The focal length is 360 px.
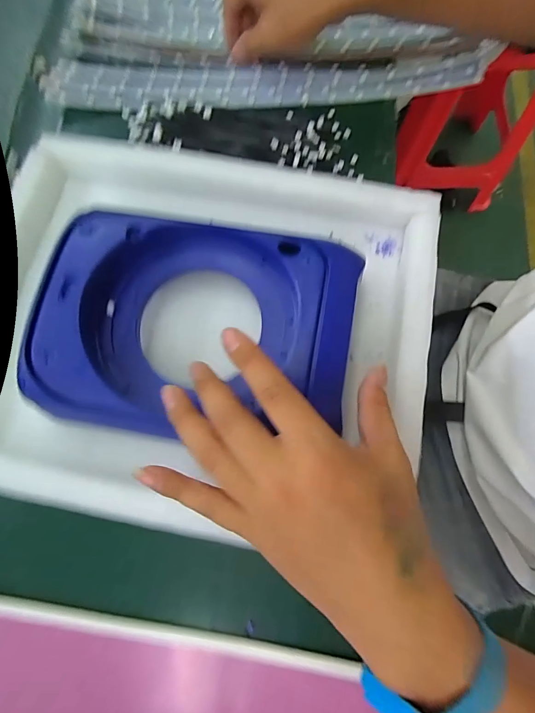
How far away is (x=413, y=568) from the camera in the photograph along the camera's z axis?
0.579ft

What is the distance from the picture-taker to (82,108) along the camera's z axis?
37.9 cm

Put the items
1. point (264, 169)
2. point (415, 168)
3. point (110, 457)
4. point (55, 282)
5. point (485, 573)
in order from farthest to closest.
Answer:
1. point (415, 168)
2. point (485, 573)
3. point (264, 169)
4. point (110, 457)
5. point (55, 282)

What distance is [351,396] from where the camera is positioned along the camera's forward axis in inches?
11.00

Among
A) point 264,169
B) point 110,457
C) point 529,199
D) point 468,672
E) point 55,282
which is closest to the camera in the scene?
point 468,672

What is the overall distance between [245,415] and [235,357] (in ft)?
0.11

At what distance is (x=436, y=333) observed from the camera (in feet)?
1.41

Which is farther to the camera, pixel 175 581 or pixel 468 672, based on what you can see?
pixel 175 581

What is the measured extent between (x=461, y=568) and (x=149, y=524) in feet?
1.04

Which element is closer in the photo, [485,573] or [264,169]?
[264,169]

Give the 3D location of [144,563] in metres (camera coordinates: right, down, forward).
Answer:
(-0.100, 0.168, 0.290)

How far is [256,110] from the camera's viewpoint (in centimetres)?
37.0

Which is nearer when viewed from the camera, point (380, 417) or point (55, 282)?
point (380, 417)

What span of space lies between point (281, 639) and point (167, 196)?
1.242 feet

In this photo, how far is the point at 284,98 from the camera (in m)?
0.37

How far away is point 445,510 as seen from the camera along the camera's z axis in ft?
1.25

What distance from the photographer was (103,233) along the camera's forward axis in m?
0.26

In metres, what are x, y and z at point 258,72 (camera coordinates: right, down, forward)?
(-0.010, -0.305, 0.381)

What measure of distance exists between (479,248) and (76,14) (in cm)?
134.2

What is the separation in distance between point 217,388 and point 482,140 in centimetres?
144.3

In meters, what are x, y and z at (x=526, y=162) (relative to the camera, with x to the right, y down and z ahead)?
(0.815, -0.611, 1.121)

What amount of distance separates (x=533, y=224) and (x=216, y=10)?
4.160 ft

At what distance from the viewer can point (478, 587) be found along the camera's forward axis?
0.36 metres
